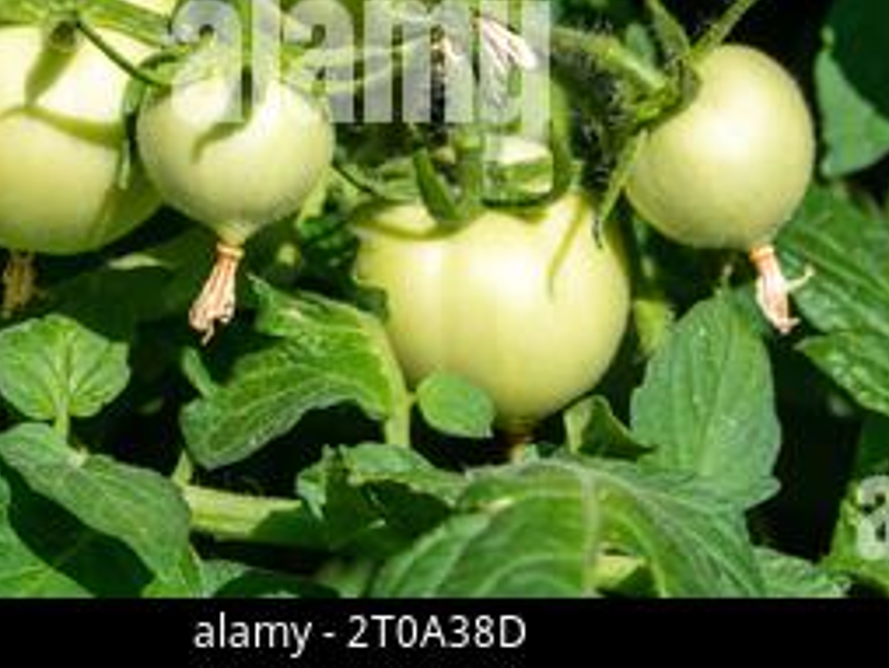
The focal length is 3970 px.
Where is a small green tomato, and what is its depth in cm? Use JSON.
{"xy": [729, 166], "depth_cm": 61.5}
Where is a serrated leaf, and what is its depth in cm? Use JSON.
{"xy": [575, 536], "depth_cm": 53.4}
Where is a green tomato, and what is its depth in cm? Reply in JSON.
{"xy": [502, 299], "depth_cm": 62.2}
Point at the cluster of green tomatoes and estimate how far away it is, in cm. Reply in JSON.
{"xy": [278, 152], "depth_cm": 57.5}
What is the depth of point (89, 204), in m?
0.593
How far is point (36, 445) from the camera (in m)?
0.587
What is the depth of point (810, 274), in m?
0.652
